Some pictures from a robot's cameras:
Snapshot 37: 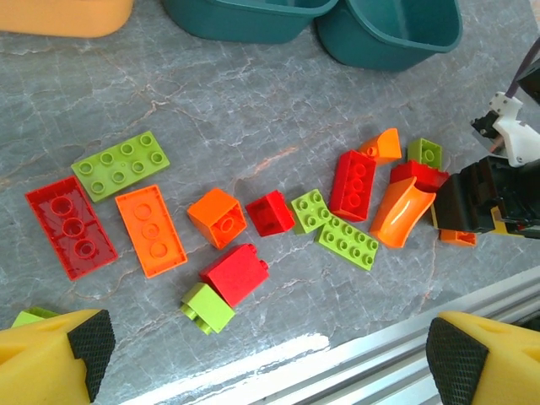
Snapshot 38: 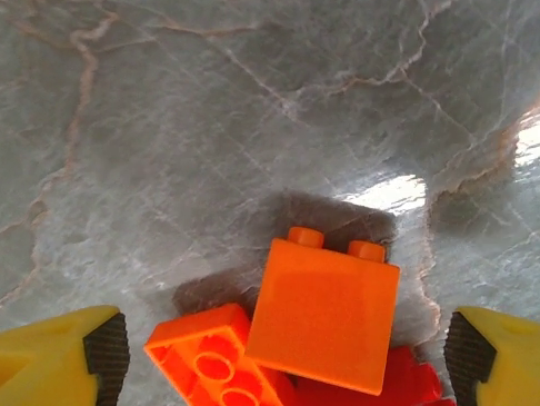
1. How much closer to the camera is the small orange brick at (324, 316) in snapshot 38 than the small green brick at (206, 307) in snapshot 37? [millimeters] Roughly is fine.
134
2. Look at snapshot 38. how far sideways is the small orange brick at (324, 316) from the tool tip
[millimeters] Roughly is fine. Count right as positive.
9
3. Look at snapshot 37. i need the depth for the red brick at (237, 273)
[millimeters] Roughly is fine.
246
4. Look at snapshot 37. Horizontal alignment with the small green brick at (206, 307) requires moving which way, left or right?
left
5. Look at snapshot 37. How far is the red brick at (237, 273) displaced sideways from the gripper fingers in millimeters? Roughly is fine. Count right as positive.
-25
